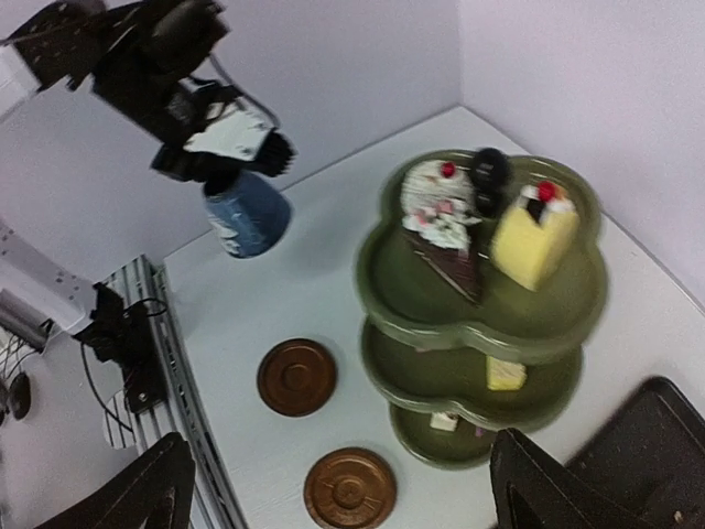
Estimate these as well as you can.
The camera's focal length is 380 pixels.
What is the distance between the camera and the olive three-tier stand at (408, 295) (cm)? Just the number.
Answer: 25.5
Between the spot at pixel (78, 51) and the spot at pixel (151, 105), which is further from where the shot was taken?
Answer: spot at pixel (151, 105)
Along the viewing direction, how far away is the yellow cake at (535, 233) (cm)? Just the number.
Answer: 20.8
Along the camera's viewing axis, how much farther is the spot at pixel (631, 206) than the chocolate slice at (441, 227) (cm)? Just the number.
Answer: 25.8
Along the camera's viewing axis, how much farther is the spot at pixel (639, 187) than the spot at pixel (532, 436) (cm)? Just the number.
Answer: 7.5
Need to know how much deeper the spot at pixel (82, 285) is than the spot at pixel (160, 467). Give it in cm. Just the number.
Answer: 34.0
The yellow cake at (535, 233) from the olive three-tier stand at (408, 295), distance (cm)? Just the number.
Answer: 9.5
